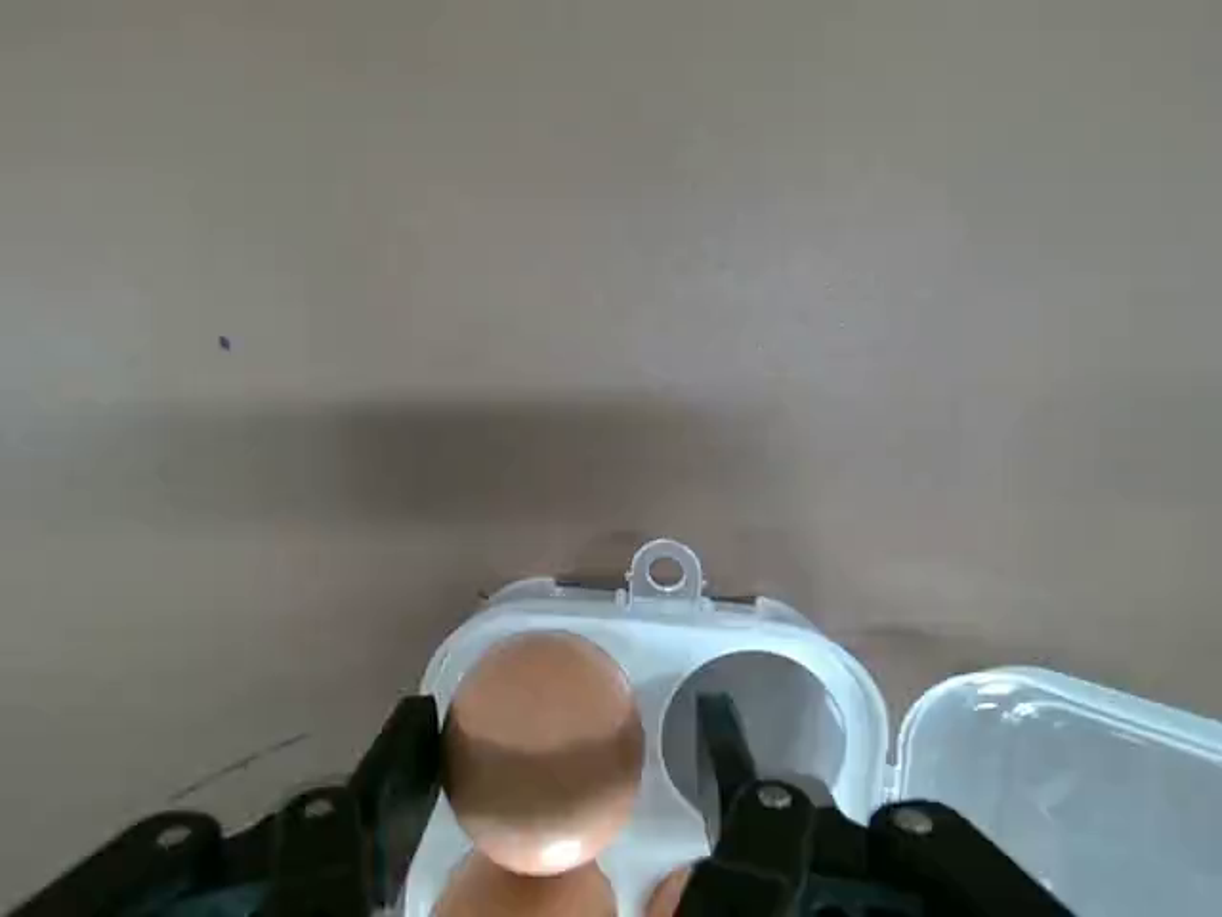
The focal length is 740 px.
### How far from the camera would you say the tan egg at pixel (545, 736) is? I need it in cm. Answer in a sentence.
The tan egg at pixel (545, 736) has a depth from the camera of 13.7 cm.

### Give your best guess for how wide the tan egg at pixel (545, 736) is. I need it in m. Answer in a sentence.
The real width of the tan egg at pixel (545, 736) is roughly 0.038 m.

